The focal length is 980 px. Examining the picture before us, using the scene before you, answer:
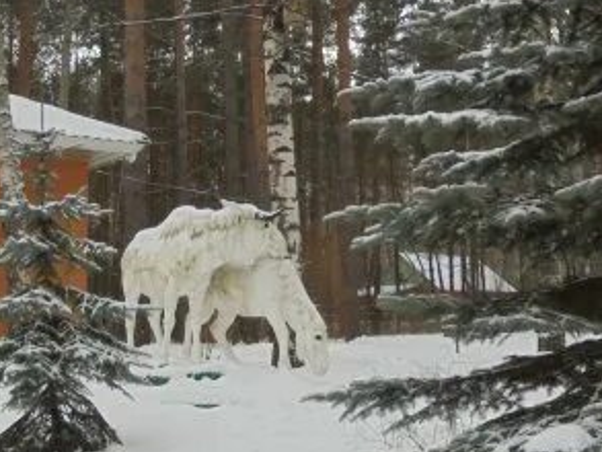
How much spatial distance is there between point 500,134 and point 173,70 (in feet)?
62.9

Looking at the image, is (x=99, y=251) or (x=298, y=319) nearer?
(x=99, y=251)

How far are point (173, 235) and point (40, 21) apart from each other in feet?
31.7

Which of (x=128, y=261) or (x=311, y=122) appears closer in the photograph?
(x=128, y=261)

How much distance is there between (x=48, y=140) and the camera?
6691mm

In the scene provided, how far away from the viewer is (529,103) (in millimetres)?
4182

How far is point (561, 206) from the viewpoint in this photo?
12.6 feet

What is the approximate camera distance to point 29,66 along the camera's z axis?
66.8ft

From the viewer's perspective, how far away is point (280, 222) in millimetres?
11532

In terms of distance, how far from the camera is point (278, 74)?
38.8 feet

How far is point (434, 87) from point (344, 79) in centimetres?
1426

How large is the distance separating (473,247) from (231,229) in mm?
6290

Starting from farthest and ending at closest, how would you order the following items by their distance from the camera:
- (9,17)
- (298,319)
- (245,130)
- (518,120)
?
(245,130) > (9,17) > (298,319) > (518,120)

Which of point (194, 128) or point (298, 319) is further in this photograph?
point (194, 128)

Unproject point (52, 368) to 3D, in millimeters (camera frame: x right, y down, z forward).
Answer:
(-1607, 923, 6197)

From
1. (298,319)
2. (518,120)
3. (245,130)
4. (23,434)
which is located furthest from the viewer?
(245,130)

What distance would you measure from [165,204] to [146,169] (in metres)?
3.20

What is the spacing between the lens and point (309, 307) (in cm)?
1041

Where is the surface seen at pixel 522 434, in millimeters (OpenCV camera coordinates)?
(775, 735, 3521)

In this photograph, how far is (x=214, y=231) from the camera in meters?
10.5

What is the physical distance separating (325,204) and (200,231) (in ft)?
61.6

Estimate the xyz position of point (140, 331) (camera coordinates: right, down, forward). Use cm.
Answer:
(-256, 169, 1547)

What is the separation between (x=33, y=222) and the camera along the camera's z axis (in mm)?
6620
